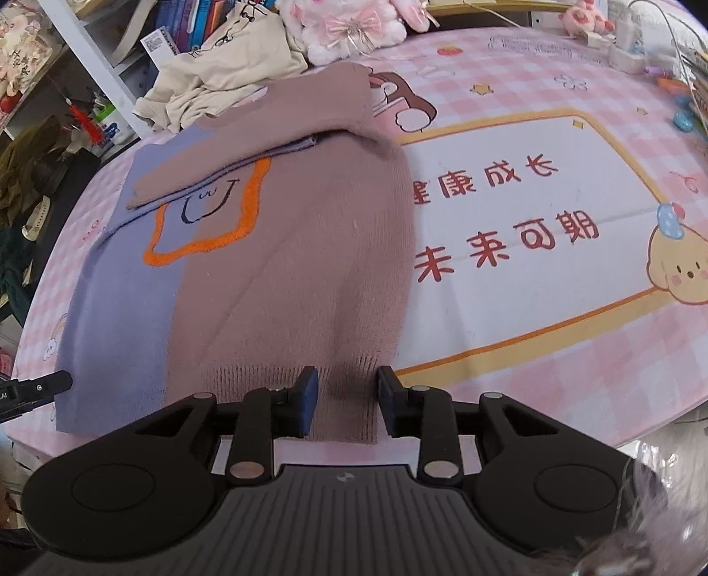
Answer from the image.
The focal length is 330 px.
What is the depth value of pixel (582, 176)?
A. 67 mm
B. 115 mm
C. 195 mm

C

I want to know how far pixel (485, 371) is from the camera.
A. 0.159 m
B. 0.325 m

A

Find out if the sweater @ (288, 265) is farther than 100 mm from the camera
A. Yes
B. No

A

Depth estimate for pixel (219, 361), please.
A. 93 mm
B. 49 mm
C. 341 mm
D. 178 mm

D

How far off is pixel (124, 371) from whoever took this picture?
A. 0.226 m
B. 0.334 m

A

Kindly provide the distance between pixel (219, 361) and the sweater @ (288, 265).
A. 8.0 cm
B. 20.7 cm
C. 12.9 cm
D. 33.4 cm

A

